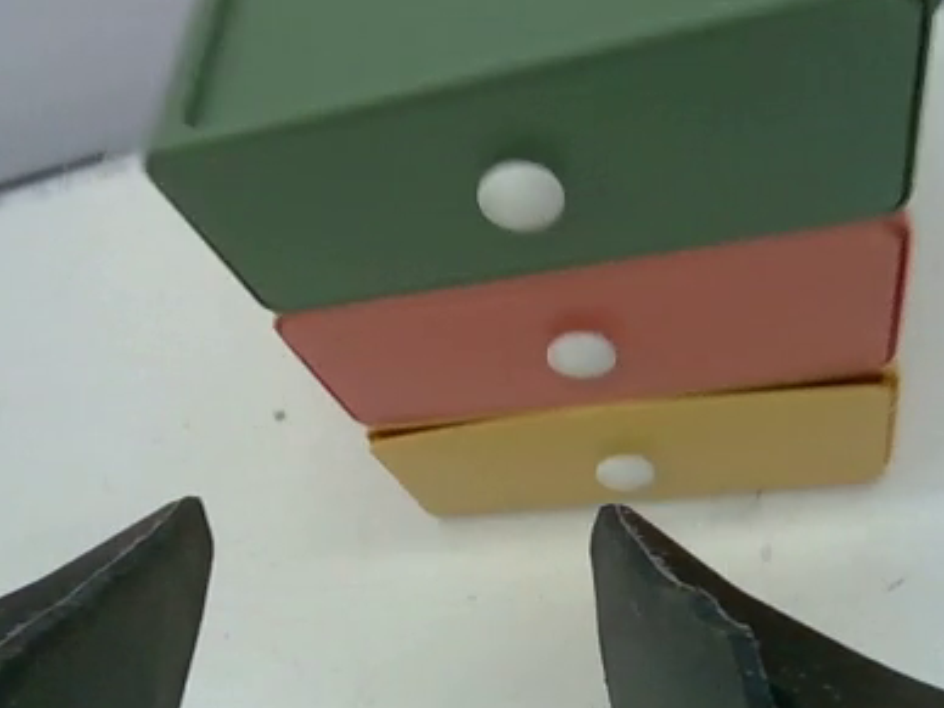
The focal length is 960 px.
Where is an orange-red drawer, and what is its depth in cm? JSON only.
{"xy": [804, 307], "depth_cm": 26.3}
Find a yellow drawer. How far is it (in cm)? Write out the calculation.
Location: (804, 436)
Edges: (401, 481), (892, 425)
Size in pixels = √((892 − 401)² + (481 − 425)²) = 494 px
Actual size ≈ 18.0 cm
Distance = focal length × actual size ÷ size in pixels = 960 × 18.0 ÷ 494 = 35.0 cm
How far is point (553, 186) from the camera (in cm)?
22.8
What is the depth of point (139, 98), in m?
0.648
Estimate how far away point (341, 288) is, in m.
0.275
